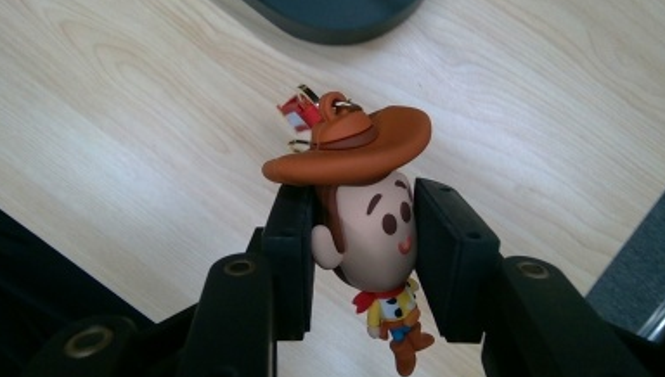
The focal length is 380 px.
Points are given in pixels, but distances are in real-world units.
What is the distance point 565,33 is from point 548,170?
0.10m

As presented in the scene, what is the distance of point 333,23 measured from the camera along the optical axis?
251 mm

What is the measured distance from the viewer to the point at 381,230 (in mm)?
90

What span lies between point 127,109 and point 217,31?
87mm

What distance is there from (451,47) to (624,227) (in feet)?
0.61

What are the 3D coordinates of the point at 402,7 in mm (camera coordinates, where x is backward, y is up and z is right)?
(-249, 119, 46)

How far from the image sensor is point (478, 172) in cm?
27.7

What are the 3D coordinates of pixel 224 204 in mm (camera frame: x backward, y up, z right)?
(-277, -12, -79)

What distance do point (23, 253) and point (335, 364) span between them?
0.25 metres

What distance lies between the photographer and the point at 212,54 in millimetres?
276

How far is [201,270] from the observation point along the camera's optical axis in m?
0.28

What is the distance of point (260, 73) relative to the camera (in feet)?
0.91

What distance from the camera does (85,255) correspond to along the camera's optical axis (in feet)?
0.91

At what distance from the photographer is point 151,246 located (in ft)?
0.91

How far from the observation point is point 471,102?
0.28 metres

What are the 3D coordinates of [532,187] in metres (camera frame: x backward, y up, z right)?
(-0.277, 0.001, 0.148)

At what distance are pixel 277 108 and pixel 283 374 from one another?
0.20m

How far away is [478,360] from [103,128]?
0.33 metres
